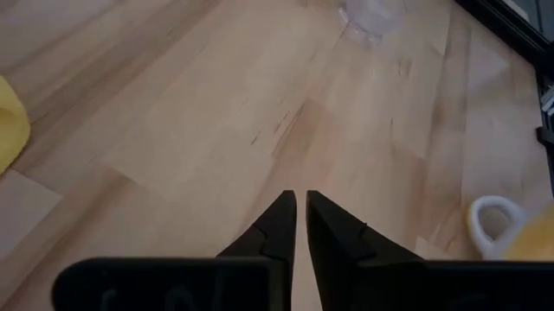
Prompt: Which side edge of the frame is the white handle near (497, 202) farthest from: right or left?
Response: left

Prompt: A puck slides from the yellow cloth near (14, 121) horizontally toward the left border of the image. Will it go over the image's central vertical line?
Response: no

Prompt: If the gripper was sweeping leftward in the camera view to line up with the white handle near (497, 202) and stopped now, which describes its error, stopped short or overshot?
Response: overshot

